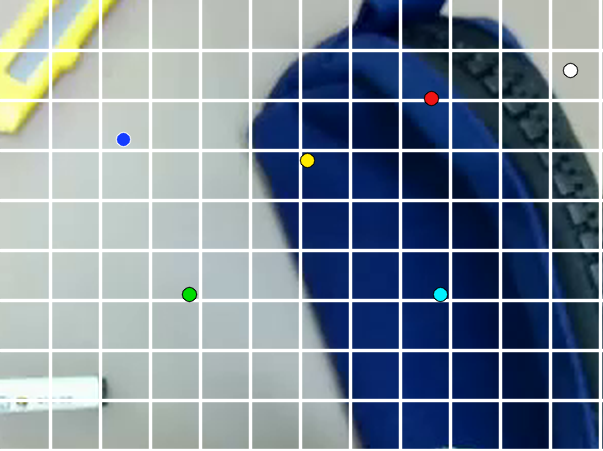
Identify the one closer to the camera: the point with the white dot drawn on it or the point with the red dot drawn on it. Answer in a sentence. The point with the red dot drawn on it is closer.
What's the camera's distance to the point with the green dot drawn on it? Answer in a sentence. That's 24.6 cm.
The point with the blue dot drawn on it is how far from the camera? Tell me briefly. Maybe 24.9 cm.
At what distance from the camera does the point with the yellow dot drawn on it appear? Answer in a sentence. The depth is 23.7 cm.
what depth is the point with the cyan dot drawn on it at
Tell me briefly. 21.8 cm from the camera.
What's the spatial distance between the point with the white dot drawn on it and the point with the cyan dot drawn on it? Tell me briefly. 14.8 cm
